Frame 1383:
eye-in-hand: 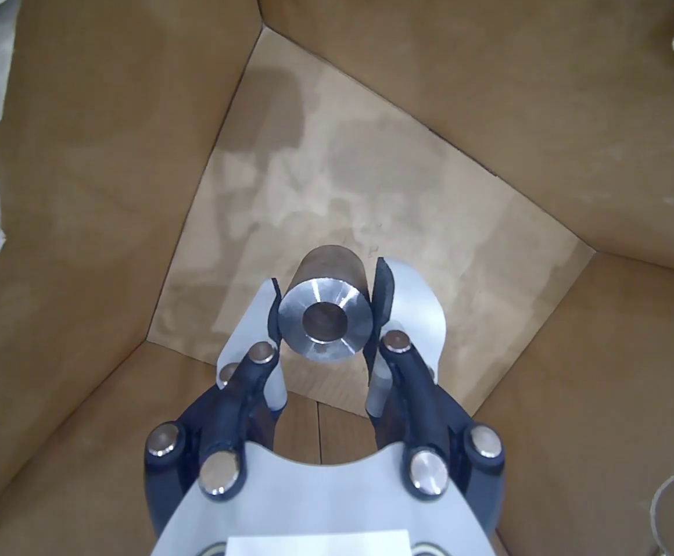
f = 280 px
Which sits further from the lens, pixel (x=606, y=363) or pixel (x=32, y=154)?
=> Pixel (x=606, y=363)
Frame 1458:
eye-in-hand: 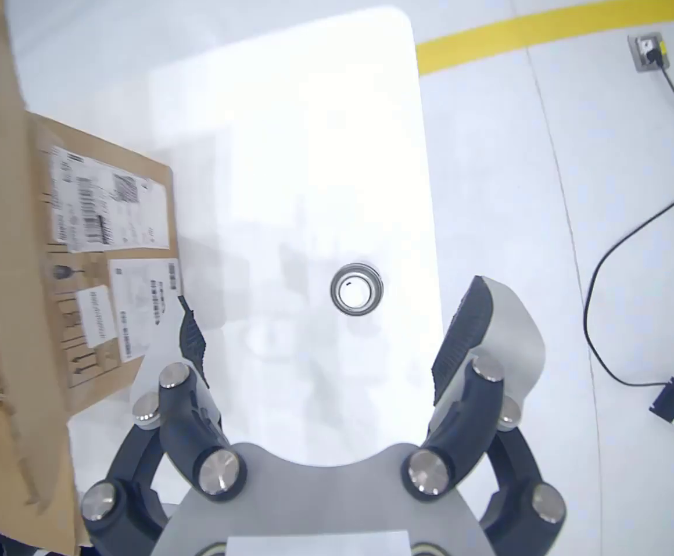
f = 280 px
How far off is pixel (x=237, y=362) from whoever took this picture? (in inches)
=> Approximately 14.1 inches
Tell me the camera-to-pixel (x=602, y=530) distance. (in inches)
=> Approximately 31.9 inches
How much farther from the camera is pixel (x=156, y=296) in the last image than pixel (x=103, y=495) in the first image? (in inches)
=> 7.7 inches
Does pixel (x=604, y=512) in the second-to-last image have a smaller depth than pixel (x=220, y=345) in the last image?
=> Yes
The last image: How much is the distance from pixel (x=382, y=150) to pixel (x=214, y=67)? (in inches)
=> Approximately 9.1 inches
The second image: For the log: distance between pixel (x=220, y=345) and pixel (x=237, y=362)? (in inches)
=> Approximately 1.2 inches
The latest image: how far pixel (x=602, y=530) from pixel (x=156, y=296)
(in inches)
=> Approximately 55.1 inches
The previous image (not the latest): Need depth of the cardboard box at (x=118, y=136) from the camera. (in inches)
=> Approximately 3.4 inches
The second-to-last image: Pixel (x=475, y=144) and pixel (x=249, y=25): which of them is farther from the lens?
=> Pixel (x=475, y=144)
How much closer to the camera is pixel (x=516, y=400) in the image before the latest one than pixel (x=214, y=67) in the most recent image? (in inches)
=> 3.0 inches
